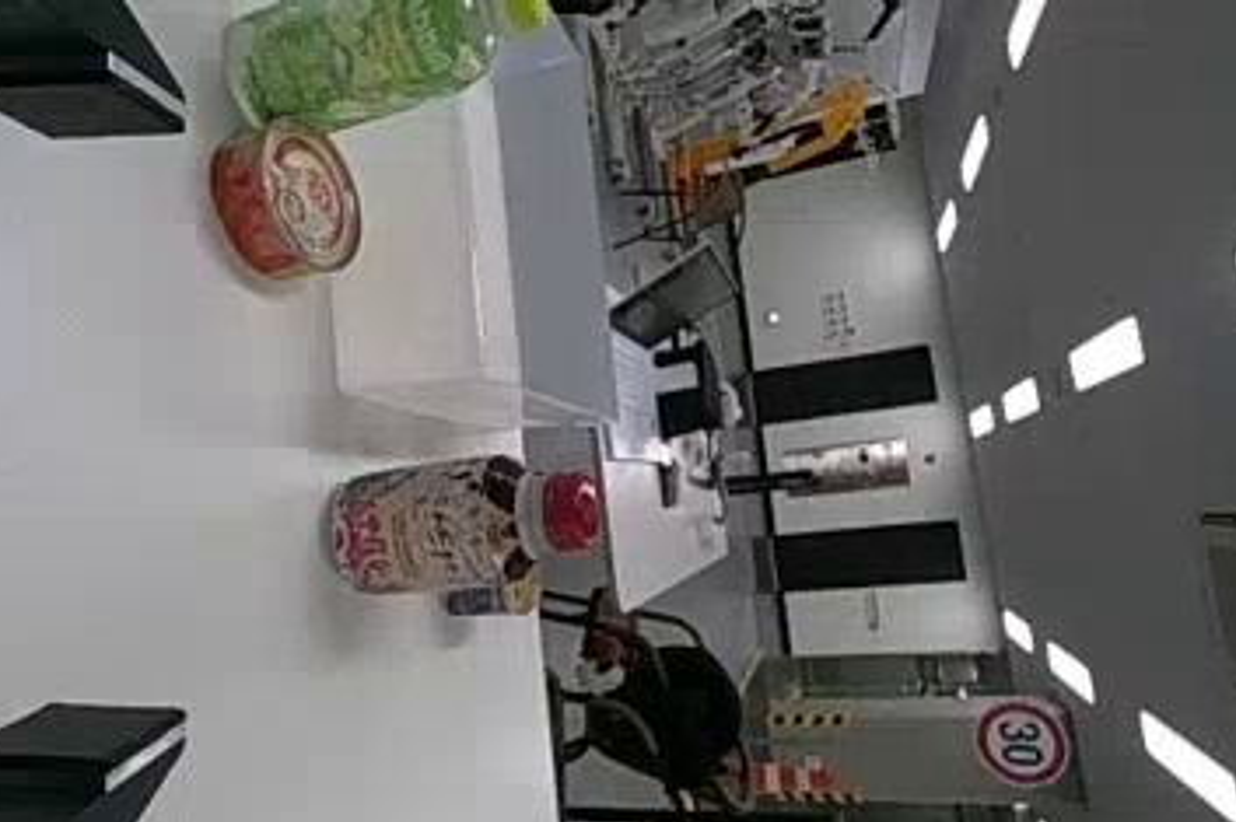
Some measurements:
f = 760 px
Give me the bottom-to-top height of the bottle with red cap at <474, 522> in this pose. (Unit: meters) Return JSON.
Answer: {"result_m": 0.130}
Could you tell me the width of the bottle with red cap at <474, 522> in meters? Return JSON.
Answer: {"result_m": 0.062}
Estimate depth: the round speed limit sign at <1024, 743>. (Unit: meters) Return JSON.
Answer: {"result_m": 3.986}
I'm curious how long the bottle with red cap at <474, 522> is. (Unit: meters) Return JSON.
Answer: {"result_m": 0.134}
